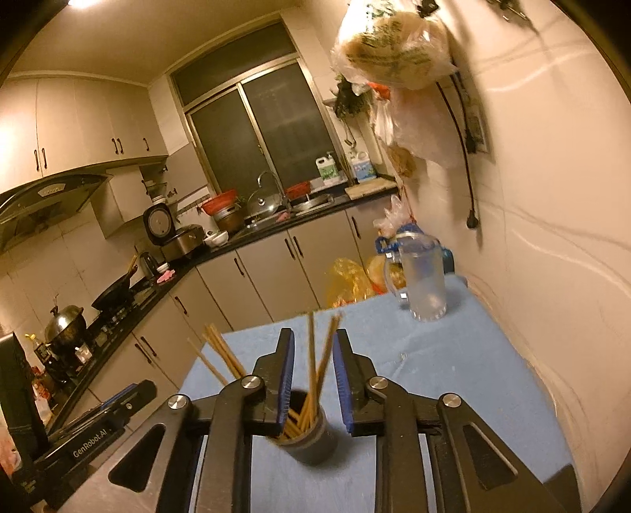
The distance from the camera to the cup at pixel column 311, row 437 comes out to 0.23 m.
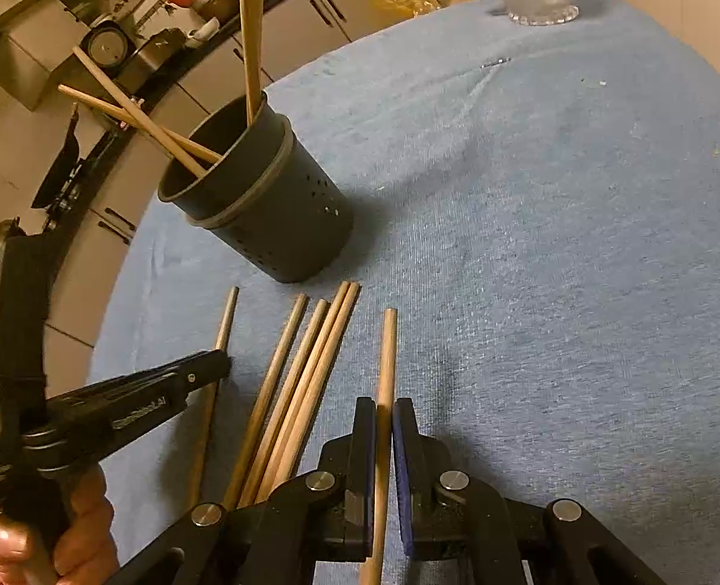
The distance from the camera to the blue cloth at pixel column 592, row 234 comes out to 0.15 m.
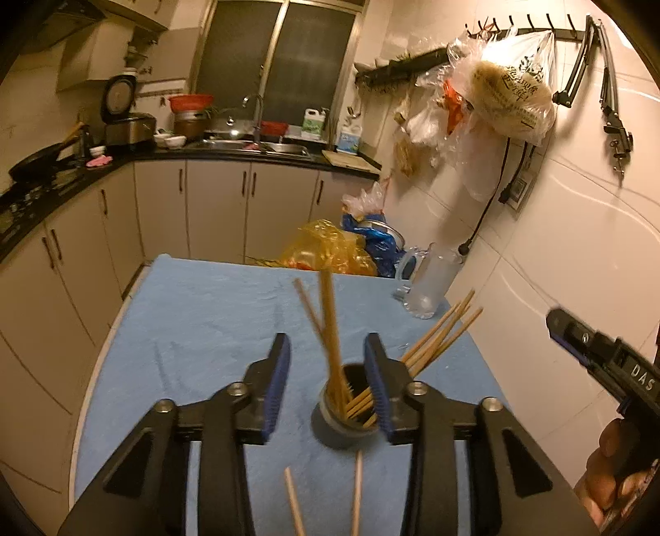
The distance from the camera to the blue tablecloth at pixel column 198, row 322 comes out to 0.38 m.
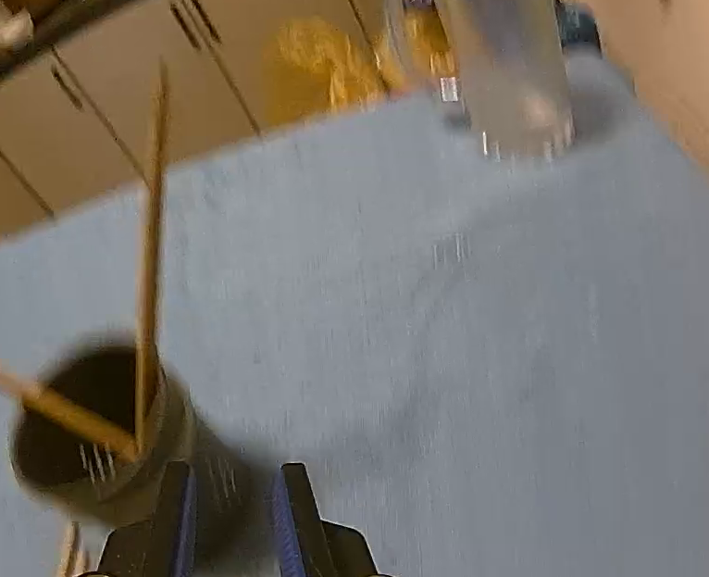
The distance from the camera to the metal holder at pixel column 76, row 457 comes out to 0.23 m.
